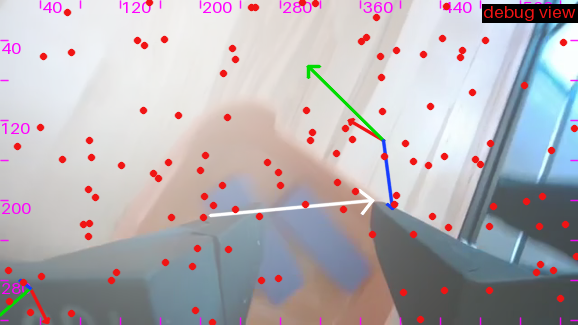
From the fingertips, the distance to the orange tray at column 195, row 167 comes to 8.2 cm.
